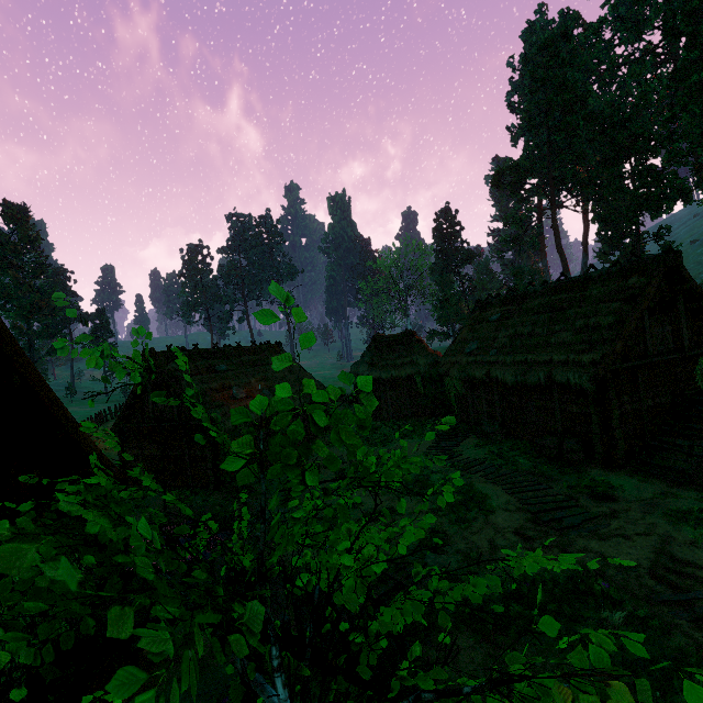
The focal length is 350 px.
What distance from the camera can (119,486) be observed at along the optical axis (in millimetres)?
2910

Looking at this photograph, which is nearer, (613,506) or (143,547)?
(143,547)

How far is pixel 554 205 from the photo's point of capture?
4175cm

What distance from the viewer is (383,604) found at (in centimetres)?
741

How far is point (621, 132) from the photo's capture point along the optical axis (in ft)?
115

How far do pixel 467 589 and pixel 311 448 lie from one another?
42.0 inches

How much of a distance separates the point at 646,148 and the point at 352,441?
157ft

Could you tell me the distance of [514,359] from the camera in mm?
17531

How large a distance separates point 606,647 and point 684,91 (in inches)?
1847

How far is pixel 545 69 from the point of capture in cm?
4191

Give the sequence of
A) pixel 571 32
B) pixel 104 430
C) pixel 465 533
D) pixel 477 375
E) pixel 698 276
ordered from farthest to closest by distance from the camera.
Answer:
pixel 698 276, pixel 571 32, pixel 477 375, pixel 465 533, pixel 104 430

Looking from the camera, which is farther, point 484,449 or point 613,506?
point 484,449

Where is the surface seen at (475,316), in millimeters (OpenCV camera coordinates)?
(8613, -2412, 24500)

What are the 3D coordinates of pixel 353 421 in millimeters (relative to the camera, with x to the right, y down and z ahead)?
(8, 356, 1793)

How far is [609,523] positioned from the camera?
9445mm

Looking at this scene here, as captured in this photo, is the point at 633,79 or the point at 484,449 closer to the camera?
the point at 484,449

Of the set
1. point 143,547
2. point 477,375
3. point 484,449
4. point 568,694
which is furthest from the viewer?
point 477,375

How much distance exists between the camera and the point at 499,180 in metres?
42.3

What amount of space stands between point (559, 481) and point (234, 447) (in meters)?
13.8

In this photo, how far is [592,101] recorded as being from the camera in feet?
121

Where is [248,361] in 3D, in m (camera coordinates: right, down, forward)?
(-7.51, 0.76, 25.70)

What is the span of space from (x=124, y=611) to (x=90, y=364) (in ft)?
3.77

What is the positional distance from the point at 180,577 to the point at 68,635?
504 cm
